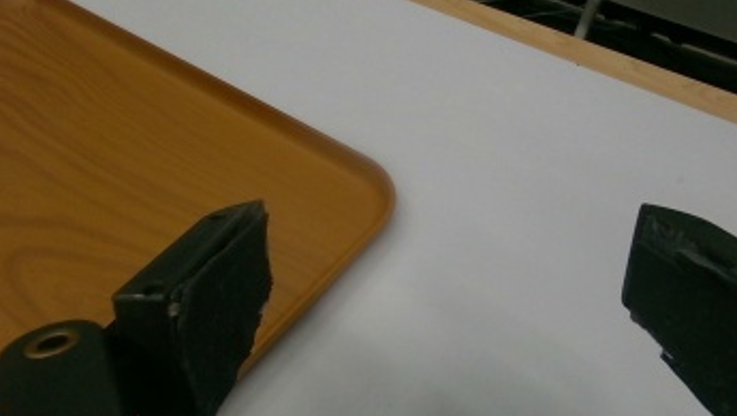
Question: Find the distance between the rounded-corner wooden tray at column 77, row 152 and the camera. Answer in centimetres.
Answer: It's roughly 26.1 centimetres from the lens.

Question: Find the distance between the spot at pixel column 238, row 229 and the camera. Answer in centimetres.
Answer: It's roughly 8.1 centimetres from the lens.

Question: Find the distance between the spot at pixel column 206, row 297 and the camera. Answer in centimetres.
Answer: It's roughly 7.0 centimetres from the lens.

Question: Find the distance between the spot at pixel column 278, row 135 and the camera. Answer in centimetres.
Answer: It's roughly 28.0 centimetres from the lens.

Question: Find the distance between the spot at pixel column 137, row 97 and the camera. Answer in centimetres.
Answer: It's roughly 29.9 centimetres from the lens.

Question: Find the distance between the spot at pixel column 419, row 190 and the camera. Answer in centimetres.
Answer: It's roughly 26.0 centimetres from the lens.

